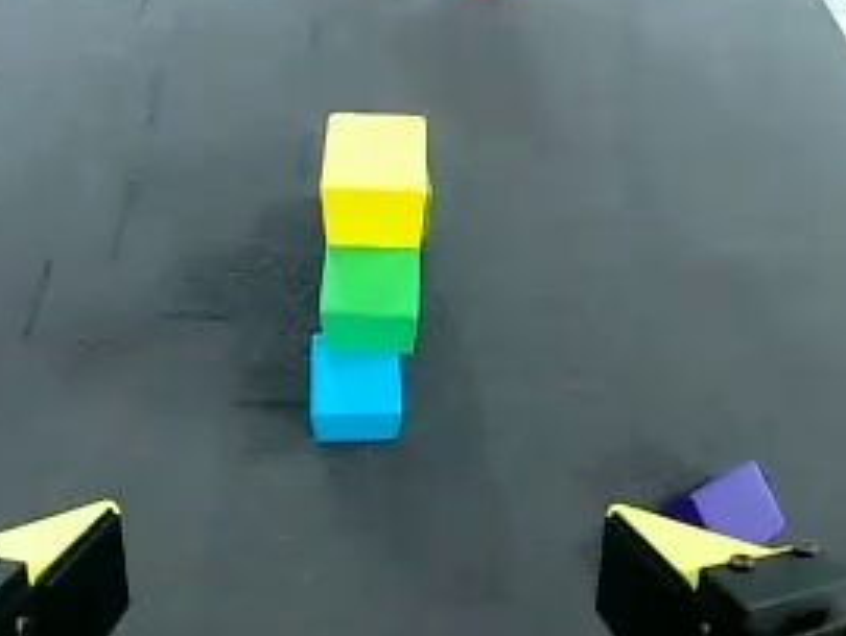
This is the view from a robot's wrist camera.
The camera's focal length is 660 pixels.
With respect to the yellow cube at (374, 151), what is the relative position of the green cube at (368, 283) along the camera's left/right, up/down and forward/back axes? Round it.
left: 0 cm; down: 4 cm; forward: 1 cm
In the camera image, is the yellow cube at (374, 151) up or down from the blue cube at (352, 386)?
up
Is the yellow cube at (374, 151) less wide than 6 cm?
yes
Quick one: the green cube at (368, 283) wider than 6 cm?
no
